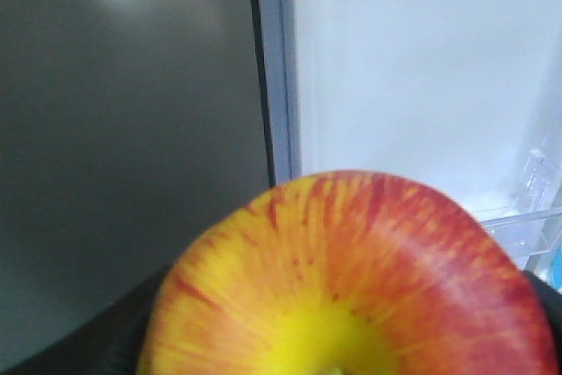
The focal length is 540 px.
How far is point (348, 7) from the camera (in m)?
0.434
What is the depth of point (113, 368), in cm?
8.4
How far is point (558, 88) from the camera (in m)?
0.565
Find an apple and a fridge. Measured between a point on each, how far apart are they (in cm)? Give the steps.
Apple: pixel (349, 316), depth ≈ 8.8 cm
Fridge: pixel (481, 63), depth ≈ 52.2 cm
Gap in the image plane ≈ 18.0 cm
Depth gap = 52.2 - 8.8 = 43.4 cm
Distance = √(gap in the image plane² + depth gap²) = √(18.0² + 43.4²) = 47.0 cm
